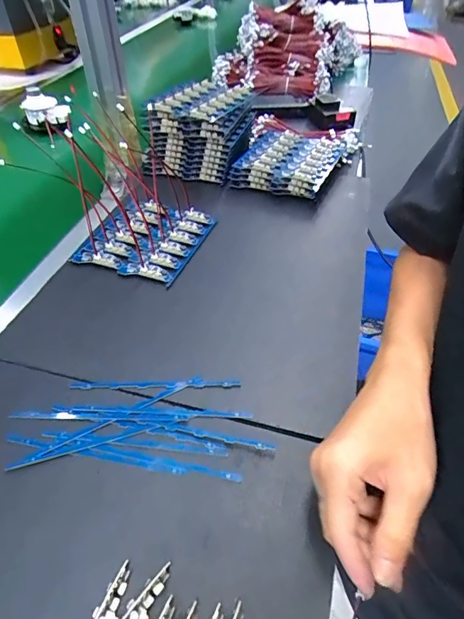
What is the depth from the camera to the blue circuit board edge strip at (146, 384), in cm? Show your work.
Edges: (71, 384), (240, 383)
Physical size parallel to the image plane ≈ 15.8 cm
Size in pixels = √((240 - 71)² + (384 - 383)²) = 169 px
Focal length ≈ 410 px
Depth = focal length · physical size / size in pixels = 410 · 15.8 / 169 = 38.3 cm
